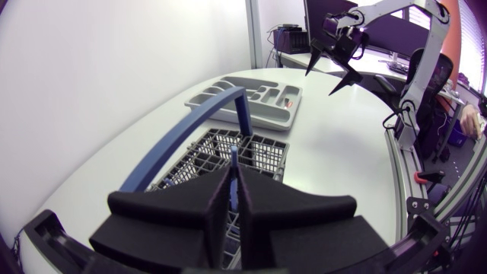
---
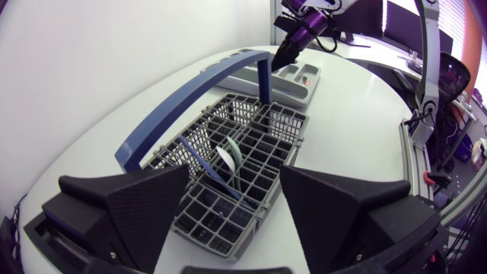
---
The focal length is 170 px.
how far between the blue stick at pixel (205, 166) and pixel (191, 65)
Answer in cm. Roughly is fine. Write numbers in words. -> seventy-four centimetres
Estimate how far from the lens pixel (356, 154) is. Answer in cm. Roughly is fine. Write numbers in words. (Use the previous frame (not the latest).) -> thirty-six centimetres
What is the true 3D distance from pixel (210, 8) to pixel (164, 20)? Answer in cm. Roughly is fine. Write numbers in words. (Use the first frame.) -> thirty-seven centimetres
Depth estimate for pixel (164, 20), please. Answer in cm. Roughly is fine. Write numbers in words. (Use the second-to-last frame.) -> sixty-four centimetres
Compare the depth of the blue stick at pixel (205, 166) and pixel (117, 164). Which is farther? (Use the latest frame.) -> pixel (117, 164)
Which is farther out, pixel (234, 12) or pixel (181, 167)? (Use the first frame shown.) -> pixel (234, 12)
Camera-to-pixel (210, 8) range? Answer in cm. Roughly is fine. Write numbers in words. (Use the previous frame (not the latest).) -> eighty-seven centimetres
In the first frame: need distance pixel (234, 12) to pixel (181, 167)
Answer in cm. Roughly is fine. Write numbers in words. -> one hundred twenty-two centimetres
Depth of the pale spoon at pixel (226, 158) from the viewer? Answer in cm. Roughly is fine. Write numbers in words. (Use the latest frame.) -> seventeen centimetres
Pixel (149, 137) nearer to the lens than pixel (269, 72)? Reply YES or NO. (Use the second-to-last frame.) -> YES
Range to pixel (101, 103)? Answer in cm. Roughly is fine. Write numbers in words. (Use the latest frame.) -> forty-nine centimetres
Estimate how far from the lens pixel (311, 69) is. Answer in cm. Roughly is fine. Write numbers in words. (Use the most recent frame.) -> sixty centimetres
